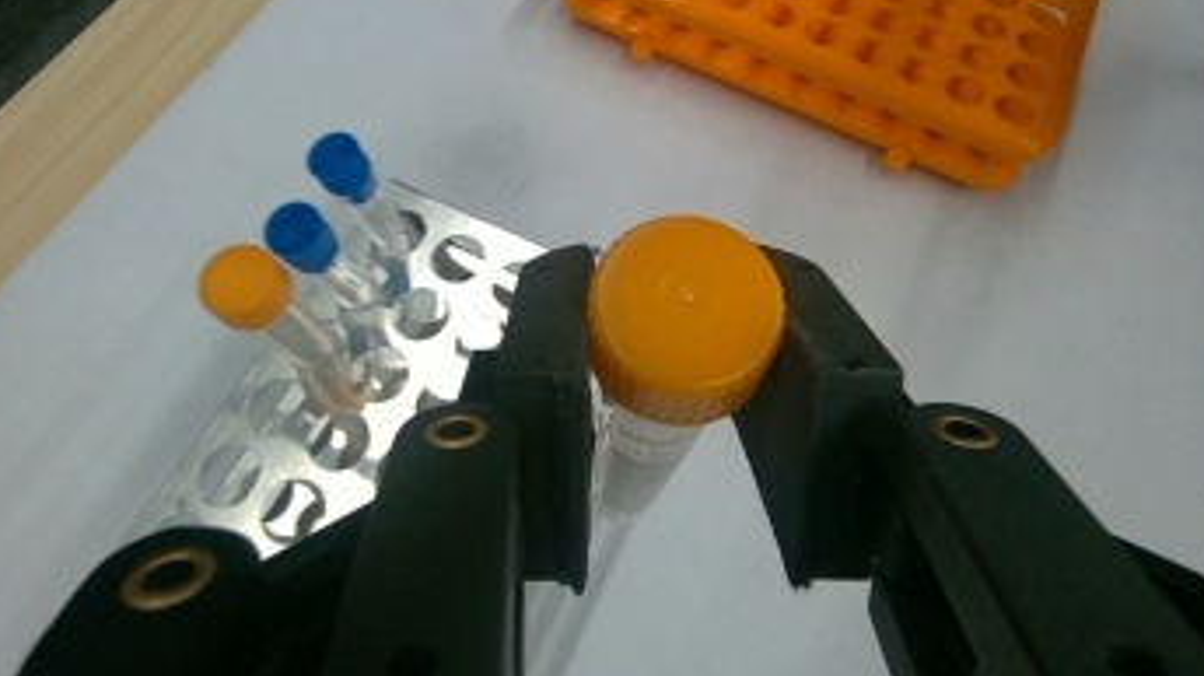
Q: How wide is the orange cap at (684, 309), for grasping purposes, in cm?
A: Roughly 2.3 centimeters.
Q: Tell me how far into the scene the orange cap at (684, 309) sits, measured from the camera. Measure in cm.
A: Looks like 9.0 centimeters.
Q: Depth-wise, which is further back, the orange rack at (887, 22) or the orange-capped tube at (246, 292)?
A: My answer is the orange rack.
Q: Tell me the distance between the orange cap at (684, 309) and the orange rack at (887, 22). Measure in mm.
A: I get 319 millimeters.
